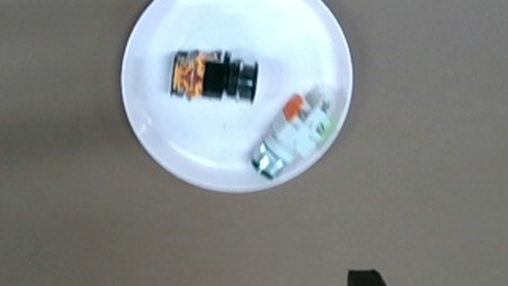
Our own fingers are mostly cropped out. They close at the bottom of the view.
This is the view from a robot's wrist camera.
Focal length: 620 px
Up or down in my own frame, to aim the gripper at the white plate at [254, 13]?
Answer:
Shift up.
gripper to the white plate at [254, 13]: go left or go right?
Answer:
The white plate at [254, 13]? right.
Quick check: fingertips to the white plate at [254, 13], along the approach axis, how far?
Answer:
Looks like 34.2 cm.
